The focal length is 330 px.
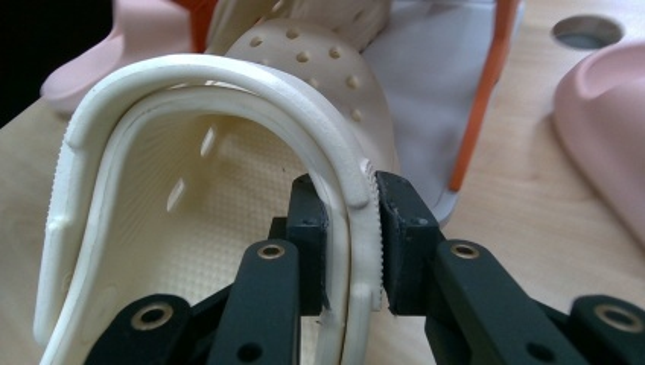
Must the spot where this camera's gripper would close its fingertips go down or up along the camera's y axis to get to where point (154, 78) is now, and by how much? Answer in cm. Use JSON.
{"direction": "up", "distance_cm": 3.4}

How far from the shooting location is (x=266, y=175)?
7.00 inches

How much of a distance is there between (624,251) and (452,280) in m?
0.188

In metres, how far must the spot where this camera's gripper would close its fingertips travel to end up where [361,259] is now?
0.033

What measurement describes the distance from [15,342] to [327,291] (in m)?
0.282

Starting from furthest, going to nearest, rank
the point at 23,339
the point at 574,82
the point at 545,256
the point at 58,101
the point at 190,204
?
the point at 58,101 → the point at 23,339 → the point at 574,82 → the point at 545,256 → the point at 190,204

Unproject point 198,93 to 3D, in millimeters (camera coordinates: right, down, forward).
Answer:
(-34, -24, 90)

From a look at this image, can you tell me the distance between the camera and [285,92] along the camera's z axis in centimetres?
8.1

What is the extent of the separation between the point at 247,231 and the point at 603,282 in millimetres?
192

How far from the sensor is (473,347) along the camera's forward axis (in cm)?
5.3

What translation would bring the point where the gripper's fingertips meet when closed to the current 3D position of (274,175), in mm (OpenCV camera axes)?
(-34, -10, 65)

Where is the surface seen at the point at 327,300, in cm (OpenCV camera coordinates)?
(0.2, 3.0, 8.3)

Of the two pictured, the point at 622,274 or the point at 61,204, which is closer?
the point at 61,204

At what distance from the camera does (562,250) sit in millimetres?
190

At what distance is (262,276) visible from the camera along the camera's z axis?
0.063m

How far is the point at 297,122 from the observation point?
0.277ft

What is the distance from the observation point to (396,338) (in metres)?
0.184

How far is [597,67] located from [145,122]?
26.2 cm

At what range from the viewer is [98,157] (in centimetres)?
9.5

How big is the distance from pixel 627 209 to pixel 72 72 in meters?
0.519

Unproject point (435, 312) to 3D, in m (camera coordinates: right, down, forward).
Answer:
(0.025, 0.029, 0.074)

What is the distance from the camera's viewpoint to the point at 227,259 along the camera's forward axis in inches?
6.53

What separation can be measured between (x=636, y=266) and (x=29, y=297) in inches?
16.05

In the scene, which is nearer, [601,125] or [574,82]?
[601,125]

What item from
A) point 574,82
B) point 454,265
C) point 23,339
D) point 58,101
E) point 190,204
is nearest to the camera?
point 454,265

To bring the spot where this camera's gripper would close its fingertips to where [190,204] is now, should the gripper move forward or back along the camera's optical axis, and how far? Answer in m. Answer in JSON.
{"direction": "forward", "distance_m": 0.056}

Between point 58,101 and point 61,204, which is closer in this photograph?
point 61,204
